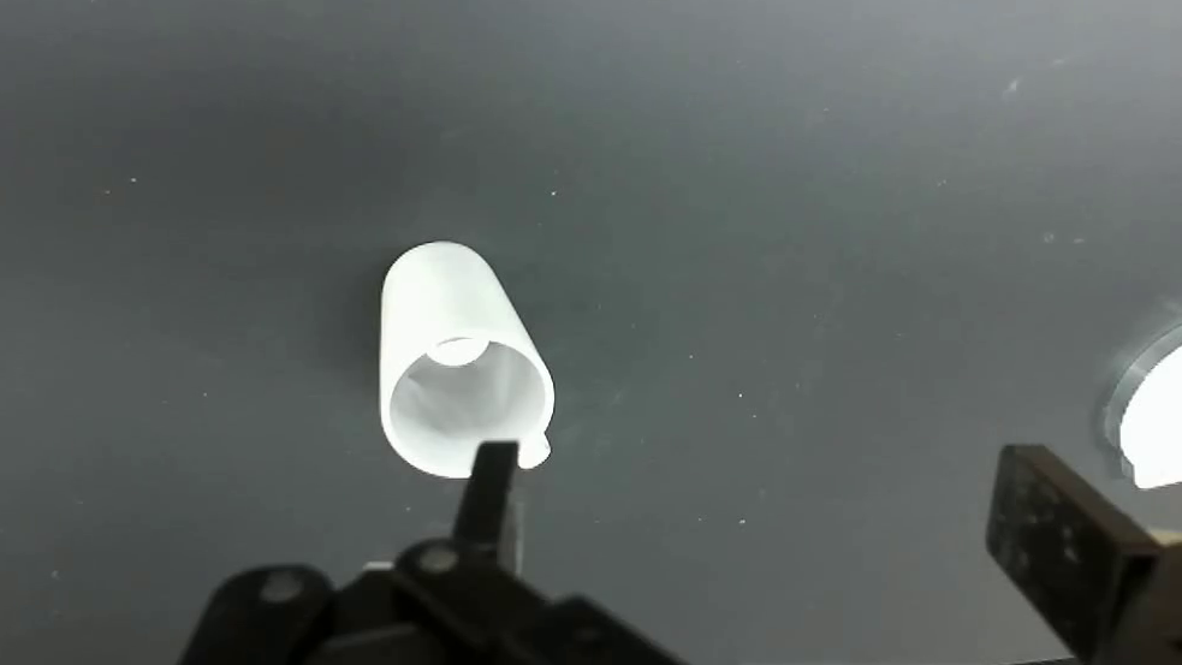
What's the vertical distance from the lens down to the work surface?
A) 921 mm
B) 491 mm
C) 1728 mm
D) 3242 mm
B)

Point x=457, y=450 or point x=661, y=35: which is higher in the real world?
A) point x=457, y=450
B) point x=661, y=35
A)

